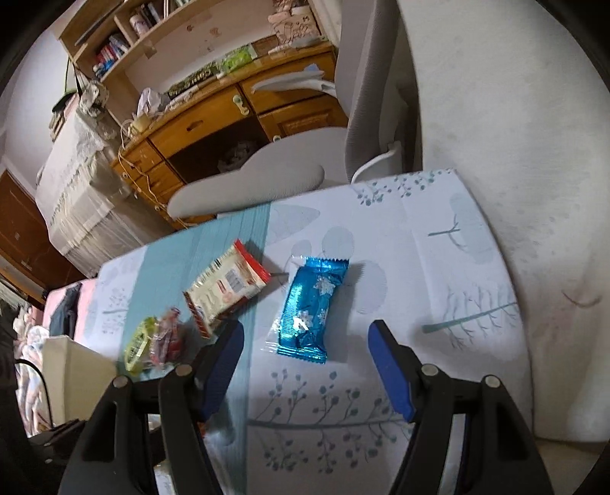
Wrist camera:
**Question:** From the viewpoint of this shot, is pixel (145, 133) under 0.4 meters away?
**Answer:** No

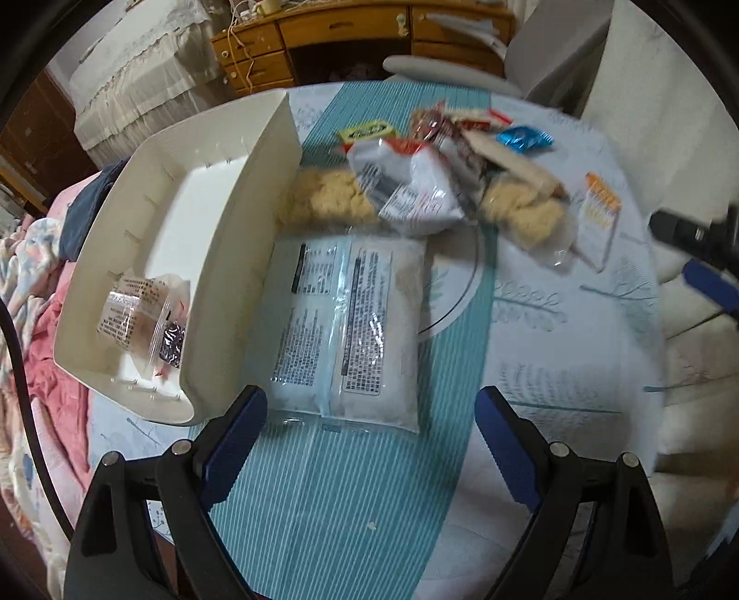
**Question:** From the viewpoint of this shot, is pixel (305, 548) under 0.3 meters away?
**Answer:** Yes

